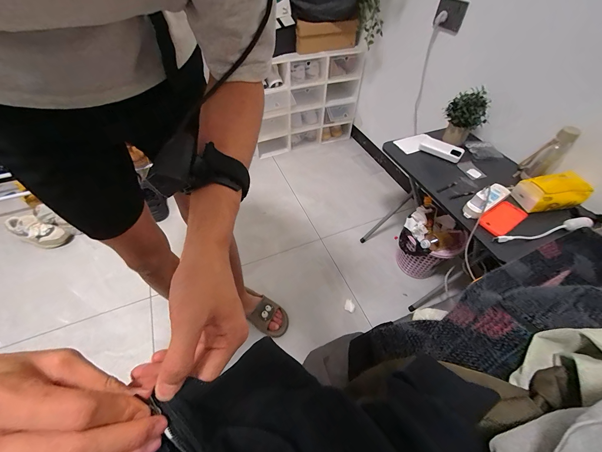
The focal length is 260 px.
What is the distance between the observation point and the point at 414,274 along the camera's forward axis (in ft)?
3.76

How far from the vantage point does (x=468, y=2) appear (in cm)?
92.8

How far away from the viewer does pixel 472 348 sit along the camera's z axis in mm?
395

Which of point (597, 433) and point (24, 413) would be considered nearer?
point (24, 413)

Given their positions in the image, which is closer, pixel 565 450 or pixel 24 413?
pixel 24 413

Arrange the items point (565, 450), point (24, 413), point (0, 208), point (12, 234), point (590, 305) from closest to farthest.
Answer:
point (24, 413) < point (565, 450) < point (590, 305) < point (12, 234) < point (0, 208)

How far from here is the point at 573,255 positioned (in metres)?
0.52

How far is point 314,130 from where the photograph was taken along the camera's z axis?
1.76 m

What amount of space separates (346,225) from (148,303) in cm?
98.8

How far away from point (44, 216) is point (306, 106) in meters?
1.51

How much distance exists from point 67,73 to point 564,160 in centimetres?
117.3

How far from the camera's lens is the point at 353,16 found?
1326 mm

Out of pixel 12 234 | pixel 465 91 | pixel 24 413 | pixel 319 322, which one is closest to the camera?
pixel 24 413

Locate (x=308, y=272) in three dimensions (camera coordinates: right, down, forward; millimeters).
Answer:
(36, 223, 1229)

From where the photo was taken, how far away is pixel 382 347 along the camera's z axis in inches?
17.40

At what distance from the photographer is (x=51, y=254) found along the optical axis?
1.20 metres

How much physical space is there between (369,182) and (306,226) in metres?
0.50

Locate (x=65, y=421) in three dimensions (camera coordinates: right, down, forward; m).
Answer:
(-0.132, 0.110, 0.144)

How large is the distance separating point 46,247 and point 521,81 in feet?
6.05

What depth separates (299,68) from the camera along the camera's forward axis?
1500 mm

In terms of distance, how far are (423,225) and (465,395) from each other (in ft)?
2.51

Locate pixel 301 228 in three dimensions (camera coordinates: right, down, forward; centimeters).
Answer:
(0.3, 1.5, 136.5)

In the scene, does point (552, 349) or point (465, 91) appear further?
point (465, 91)
